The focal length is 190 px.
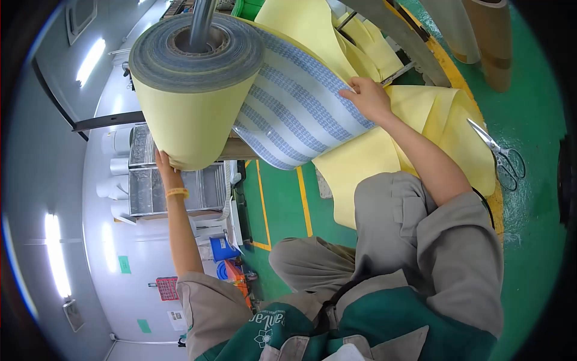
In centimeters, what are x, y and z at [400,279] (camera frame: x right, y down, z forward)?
(15.2, 13.3, 19.4)

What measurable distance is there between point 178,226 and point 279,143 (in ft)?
1.091

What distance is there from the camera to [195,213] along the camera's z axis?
7.847 feet

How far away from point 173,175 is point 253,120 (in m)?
0.263

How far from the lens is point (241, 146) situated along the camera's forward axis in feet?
2.088

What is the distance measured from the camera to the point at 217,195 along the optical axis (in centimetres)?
275.9

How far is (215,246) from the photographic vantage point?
2.479 meters

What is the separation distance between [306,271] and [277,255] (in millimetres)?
84

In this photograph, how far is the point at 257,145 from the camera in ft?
1.791

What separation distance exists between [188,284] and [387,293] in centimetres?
33.1

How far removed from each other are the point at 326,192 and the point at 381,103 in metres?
0.540

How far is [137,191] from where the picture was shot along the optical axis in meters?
2.049

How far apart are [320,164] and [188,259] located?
0.508 meters

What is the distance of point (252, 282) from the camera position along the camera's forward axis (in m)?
2.058

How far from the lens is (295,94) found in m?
0.387

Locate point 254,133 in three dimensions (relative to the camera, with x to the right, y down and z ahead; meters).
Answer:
(-0.104, -0.142, 0.526)

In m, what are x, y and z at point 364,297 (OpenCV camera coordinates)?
(0.098, 0.152, 0.194)

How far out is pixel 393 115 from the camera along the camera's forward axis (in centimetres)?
25.9
